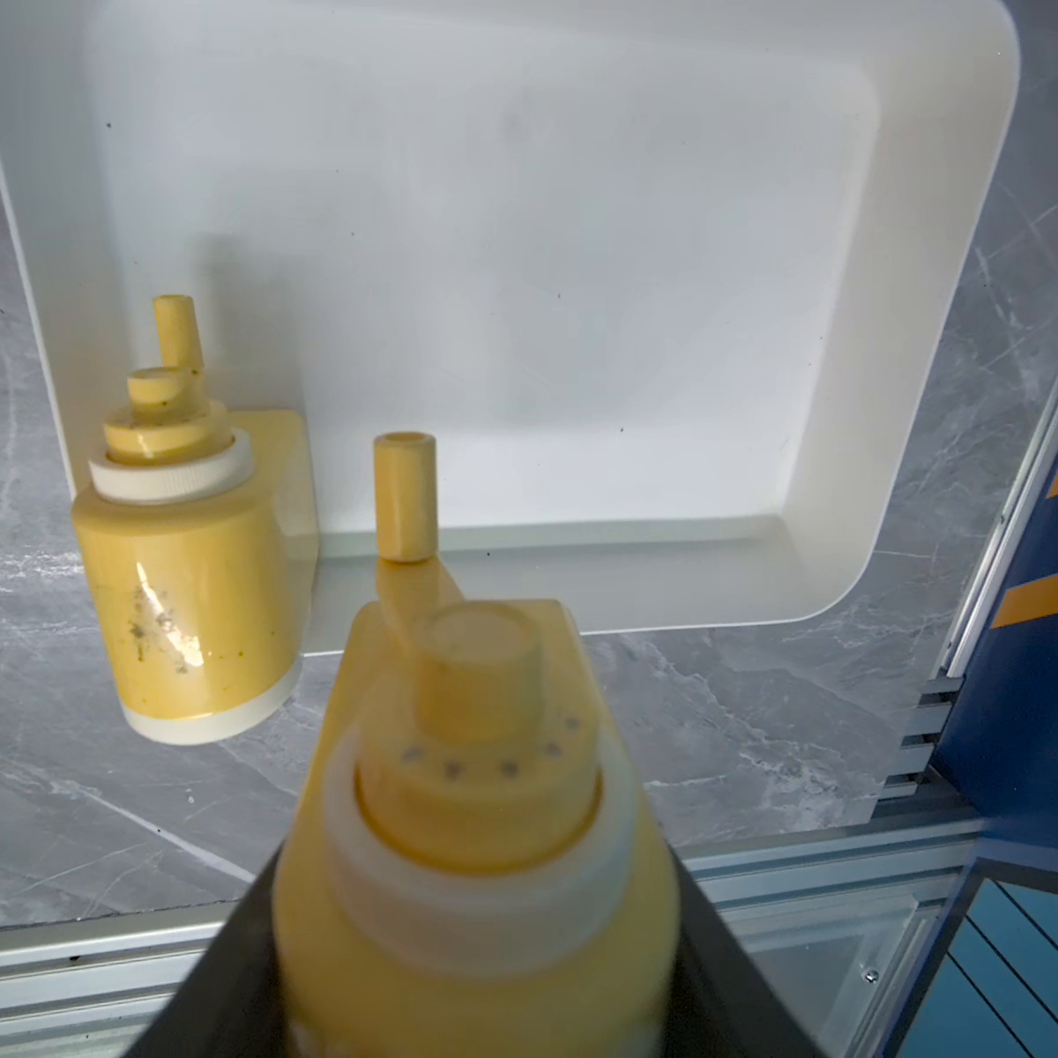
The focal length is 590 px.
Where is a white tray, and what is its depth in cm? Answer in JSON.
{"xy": [591, 236], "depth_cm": 20.3}
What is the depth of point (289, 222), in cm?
18.6
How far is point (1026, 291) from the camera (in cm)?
24.4
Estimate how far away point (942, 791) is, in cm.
40.0
